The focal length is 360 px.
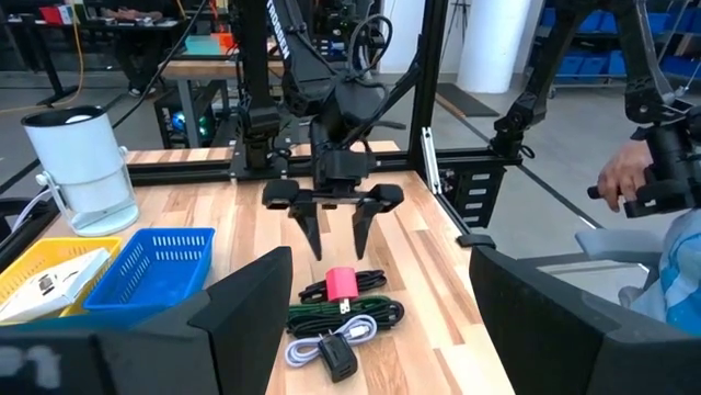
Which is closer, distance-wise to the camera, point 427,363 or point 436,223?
point 427,363

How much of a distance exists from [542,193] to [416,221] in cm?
232.5

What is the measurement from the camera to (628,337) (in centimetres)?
5.7

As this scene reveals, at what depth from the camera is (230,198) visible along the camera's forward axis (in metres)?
0.717

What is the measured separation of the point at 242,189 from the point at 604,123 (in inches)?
184.96

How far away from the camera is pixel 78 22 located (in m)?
3.525

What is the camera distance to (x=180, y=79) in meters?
1.813

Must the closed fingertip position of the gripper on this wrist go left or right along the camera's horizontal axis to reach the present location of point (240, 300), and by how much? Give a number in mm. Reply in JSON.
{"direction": "left", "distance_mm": 32}

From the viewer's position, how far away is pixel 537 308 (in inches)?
2.96

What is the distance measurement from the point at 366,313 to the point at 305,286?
0.108 meters

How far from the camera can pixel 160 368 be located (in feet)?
0.146

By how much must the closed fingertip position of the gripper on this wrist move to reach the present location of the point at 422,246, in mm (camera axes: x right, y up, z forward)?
(108, -58, 495)

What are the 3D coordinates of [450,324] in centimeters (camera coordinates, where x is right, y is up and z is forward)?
(12.9, -16.2, 46.6)

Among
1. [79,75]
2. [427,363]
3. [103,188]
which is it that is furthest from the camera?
[79,75]

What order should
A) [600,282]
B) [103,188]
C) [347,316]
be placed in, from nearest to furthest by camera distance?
[347,316] → [103,188] → [600,282]

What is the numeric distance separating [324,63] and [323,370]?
41.0cm

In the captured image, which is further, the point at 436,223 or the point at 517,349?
the point at 436,223

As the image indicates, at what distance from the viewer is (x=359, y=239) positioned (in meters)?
0.482

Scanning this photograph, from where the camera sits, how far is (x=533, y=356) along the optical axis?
0.077 metres

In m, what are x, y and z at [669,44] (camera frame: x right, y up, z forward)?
(4.359, 2.151, 4.838)

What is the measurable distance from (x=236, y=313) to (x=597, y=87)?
6636 millimetres

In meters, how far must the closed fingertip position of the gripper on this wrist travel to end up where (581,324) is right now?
0.056

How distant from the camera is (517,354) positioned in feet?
0.271

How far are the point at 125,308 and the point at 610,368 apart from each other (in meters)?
0.449

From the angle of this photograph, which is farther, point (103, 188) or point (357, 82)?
point (103, 188)

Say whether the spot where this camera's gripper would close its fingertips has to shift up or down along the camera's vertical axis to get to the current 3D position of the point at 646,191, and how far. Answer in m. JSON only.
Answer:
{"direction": "up", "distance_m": 0.033}

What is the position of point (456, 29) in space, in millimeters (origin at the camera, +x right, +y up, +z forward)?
(1392, 2312, 4750)
